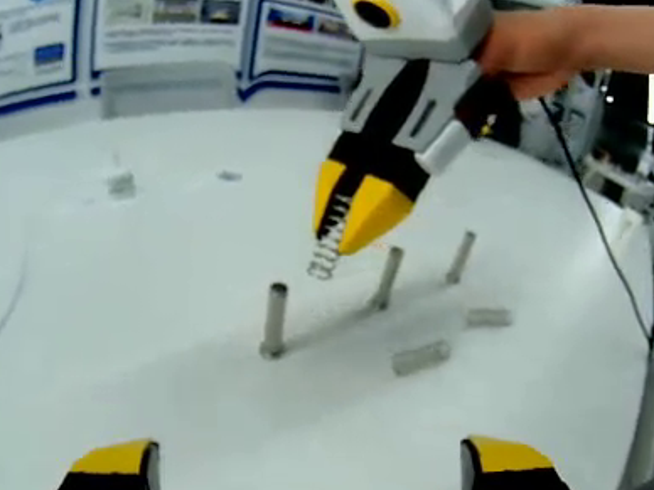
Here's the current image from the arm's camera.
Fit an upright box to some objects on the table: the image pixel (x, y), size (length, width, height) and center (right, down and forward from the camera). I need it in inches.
metal peg: [272, 346]; [0.6, 0.5, 2.3]; [-1.3, 2.1, 9.1] in

